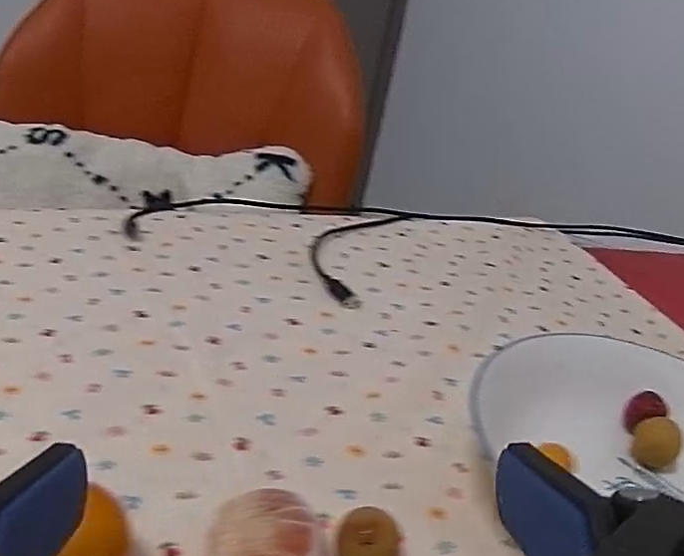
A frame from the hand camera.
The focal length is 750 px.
Question: By what amount is the surface at [353, 100] deeper than the surface at [80, 428] (centimeters)? Format: JSON
Answer: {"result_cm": 57}

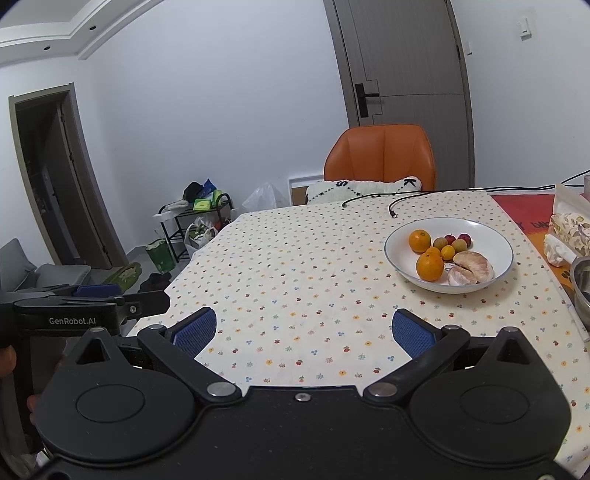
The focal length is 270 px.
Question: By what amount is the surface at [136, 148] deeper than the surface at [460, 372] (centimeters)? Format: JSON
Answer: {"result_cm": 202}

